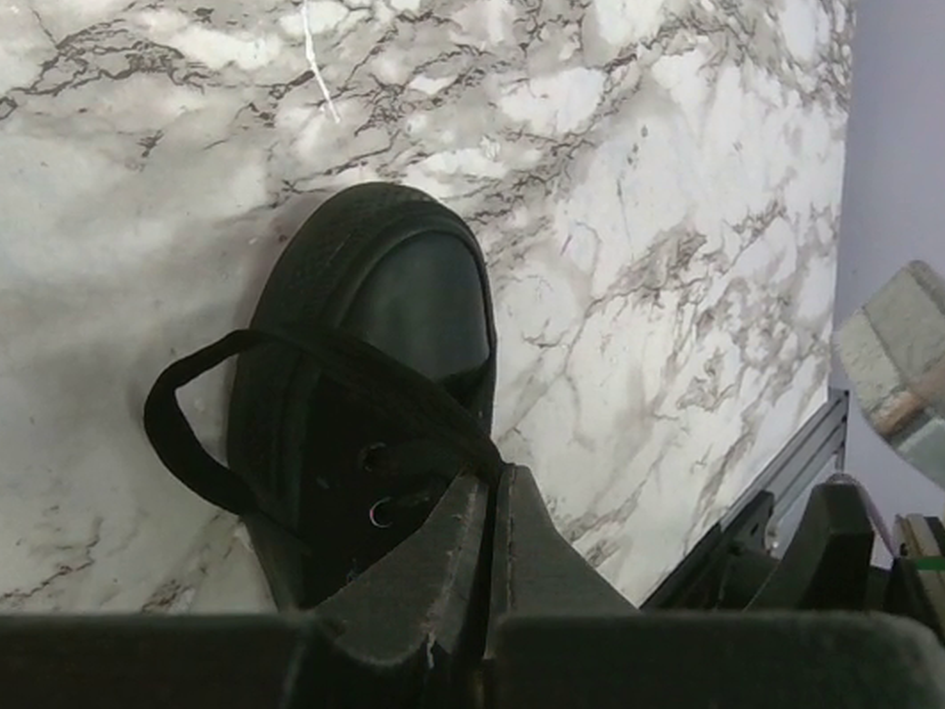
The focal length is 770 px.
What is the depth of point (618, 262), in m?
0.380
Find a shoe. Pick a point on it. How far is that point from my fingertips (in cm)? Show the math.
Where the fingertips would meet: at (496, 481), depth ≈ 14.9 cm
Shoe: at (362, 401), depth ≈ 19.7 cm
Ahead = object depth − fingertip depth = 19.7 − 14.9 = 4.8 cm
Right of the fingertips ≈ -3.7 cm
Down from the fingertips ≈ -1.4 cm
Distance = √(ahead² + right² + down²) = √(4.8² + (-3.7)² + (-1.4)²) = 6.2 cm
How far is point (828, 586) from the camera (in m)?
0.175
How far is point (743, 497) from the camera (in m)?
0.594
